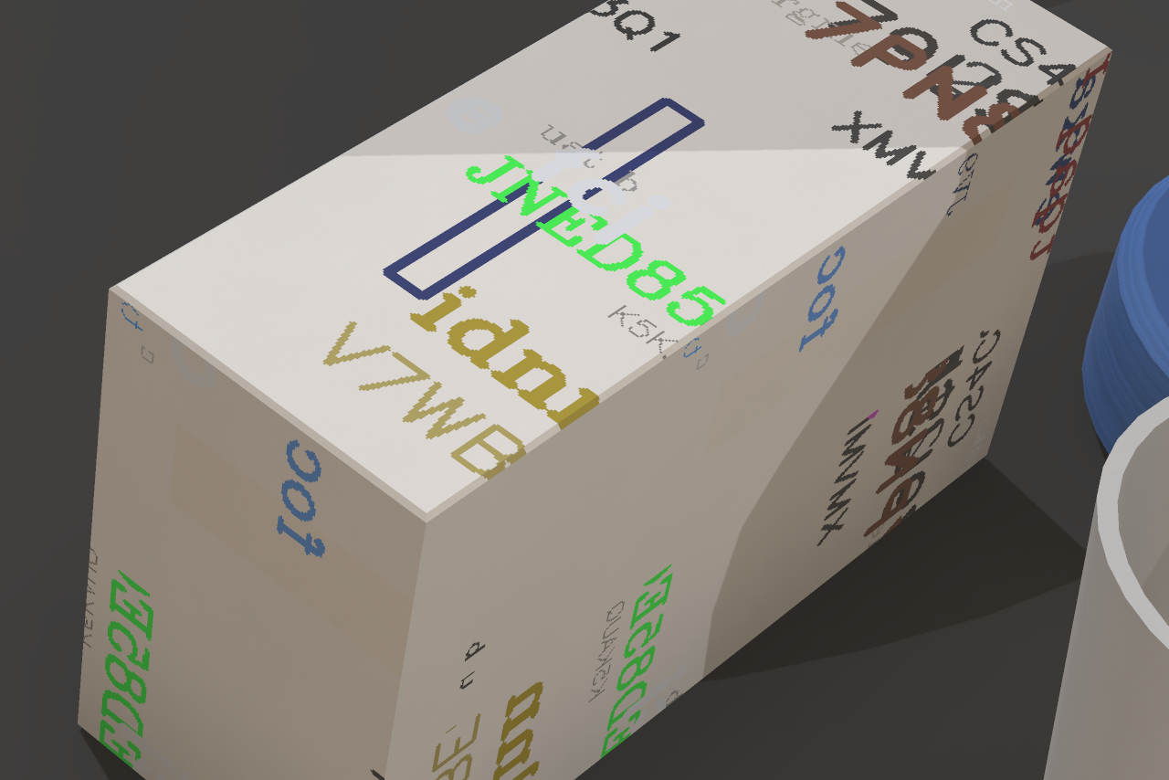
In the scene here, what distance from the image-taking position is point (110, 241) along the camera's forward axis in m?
0.659

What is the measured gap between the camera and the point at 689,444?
1.758ft

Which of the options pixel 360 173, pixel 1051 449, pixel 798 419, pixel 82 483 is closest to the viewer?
pixel 360 173

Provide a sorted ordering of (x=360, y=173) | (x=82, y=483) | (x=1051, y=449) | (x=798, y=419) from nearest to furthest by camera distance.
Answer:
(x=360, y=173) → (x=798, y=419) → (x=82, y=483) → (x=1051, y=449)

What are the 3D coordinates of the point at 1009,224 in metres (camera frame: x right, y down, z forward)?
(0.073, -0.028, 0.592)

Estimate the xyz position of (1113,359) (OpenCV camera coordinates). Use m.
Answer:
(0.099, -0.006, 0.645)

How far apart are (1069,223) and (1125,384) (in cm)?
7.3

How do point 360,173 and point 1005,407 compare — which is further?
point 1005,407

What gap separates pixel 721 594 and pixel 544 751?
0.045 m

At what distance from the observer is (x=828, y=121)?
0.558 meters

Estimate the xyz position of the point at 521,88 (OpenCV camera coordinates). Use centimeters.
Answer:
(-1.0, -4.8, 55.3)

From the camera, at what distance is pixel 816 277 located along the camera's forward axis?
0.539 meters

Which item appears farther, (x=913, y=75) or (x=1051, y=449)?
(x=1051, y=449)

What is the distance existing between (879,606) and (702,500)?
7.6 centimetres

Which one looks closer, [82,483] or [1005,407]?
[82,483]

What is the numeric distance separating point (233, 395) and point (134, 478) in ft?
0.114

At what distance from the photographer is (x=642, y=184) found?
1.769 feet

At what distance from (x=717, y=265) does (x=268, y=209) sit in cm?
6.9

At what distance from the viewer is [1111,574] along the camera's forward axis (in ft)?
1.573

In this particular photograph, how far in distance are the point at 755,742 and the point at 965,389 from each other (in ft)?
0.257

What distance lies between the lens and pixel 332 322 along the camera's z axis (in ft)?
1.657

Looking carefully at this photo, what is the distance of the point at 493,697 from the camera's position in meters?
0.530

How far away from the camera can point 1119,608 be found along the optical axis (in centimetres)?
47.8
